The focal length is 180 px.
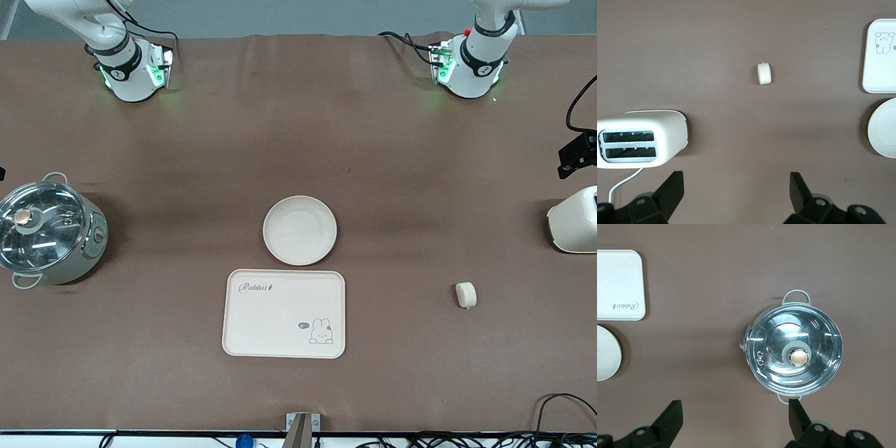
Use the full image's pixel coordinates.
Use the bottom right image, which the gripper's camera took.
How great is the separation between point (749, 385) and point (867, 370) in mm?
396

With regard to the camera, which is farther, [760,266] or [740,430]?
[740,430]

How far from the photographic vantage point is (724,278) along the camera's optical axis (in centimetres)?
56.8

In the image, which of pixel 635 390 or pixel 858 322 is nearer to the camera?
pixel 858 322

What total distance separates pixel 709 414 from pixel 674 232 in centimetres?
61.5

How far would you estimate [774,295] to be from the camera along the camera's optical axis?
1.868ft

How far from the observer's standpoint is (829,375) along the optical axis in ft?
1.540

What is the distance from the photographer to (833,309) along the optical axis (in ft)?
1.861

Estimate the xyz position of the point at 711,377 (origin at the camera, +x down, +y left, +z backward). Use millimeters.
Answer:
(142, 125, -623)

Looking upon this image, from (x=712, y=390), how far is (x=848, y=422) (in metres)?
0.486

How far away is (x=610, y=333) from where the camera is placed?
0.603 metres

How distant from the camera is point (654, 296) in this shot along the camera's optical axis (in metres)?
0.587

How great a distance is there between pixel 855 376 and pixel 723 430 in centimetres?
49.7

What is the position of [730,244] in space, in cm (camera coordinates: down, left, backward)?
(-28.2, 5.3, -55.1)

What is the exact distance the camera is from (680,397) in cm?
64.1

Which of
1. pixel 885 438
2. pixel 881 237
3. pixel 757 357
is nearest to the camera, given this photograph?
pixel 757 357

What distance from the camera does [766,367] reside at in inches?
20.01
